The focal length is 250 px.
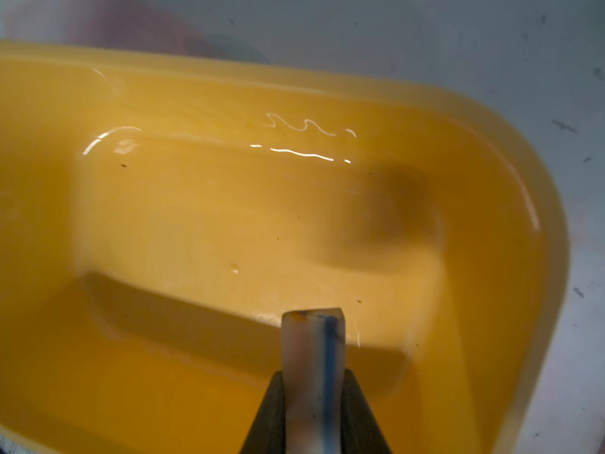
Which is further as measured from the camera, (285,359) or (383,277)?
(383,277)

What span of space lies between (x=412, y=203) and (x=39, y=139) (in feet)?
0.626

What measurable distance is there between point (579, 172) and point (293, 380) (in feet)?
0.502

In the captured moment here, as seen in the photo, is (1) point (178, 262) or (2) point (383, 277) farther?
(1) point (178, 262)

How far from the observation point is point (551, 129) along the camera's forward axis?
11.7cm

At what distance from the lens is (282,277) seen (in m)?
0.149

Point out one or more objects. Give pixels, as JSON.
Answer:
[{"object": "eraser", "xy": [312, 345]}]

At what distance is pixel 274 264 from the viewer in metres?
0.149

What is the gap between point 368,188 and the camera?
133 millimetres

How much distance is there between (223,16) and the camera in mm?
136

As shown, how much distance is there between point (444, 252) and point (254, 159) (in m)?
0.111

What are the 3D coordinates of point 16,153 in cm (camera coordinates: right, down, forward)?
(-13.8, -3.3, 12.5)

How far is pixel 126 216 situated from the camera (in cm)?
16.3

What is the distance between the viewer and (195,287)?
162mm

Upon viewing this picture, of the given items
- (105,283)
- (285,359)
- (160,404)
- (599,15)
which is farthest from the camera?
(105,283)

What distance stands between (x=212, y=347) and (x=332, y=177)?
0.415ft

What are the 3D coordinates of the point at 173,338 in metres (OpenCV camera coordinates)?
(-0.087, 0.070, 0.171)

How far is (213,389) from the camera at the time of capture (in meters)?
0.155
